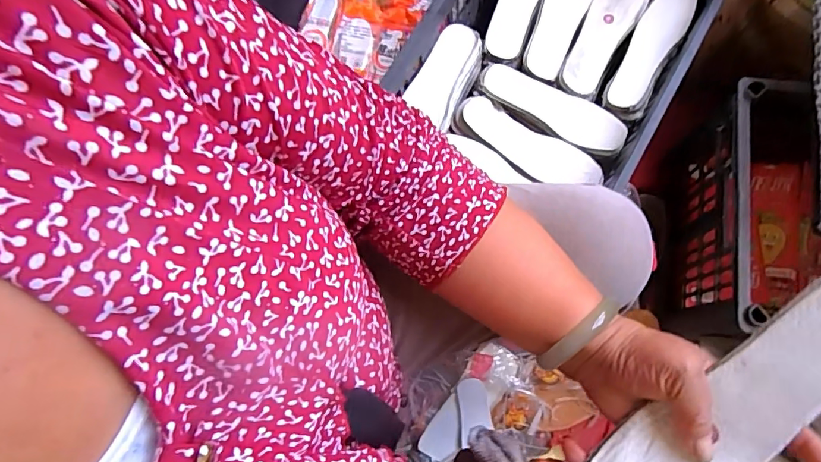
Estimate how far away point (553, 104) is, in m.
0.666
